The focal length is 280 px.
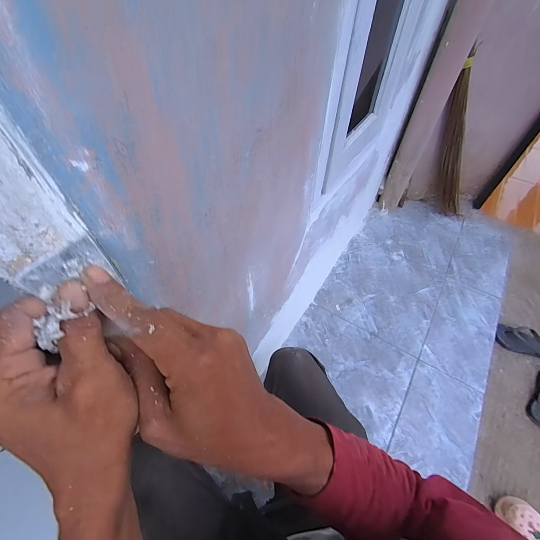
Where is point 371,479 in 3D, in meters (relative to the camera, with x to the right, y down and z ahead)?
(0.096, 0.197, 0.264)

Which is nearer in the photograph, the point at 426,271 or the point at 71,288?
the point at 71,288

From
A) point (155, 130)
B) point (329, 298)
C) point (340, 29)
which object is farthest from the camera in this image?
point (329, 298)

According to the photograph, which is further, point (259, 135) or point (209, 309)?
point (209, 309)

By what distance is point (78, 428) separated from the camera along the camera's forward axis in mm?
155

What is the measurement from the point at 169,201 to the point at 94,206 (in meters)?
0.065

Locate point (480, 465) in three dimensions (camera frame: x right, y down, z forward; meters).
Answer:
(0.596, 0.554, 0.795)

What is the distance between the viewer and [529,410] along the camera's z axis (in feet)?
2.879

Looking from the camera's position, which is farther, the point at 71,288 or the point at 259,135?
the point at 259,135

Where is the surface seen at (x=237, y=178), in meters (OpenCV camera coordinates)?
(-0.036, -0.101, 0.313)

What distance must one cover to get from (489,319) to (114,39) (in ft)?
4.067

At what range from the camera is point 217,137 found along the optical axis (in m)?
0.257

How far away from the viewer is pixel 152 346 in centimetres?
17.6

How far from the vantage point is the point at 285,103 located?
1.092 ft

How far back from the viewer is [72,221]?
18.1 cm

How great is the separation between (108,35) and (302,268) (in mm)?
638

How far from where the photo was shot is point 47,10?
0.127m

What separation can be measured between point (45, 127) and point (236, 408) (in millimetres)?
196

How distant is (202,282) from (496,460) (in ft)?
3.349

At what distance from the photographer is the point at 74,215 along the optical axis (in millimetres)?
179

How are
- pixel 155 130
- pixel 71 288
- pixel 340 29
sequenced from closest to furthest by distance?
1. pixel 71 288
2. pixel 155 130
3. pixel 340 29

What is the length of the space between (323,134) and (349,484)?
47.8 centimetres

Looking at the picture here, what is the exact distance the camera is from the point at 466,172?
1329mm
